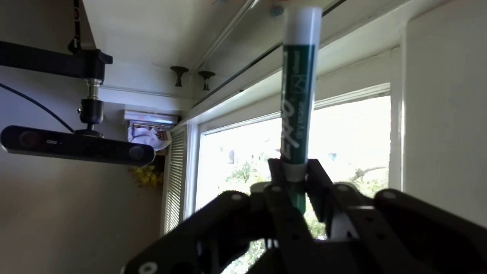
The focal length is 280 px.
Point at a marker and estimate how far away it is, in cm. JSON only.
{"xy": [301, 17], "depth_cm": 12.4}
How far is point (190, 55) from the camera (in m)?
1.20
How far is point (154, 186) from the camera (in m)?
2.14
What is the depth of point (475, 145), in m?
0.25
